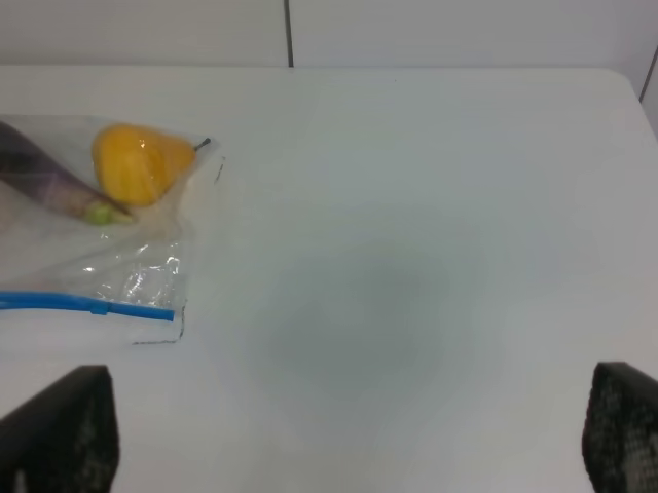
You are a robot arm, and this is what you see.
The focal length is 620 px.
How far apart are the fingertips and the blue strip? Report lengths in inches.

14.3 inches.

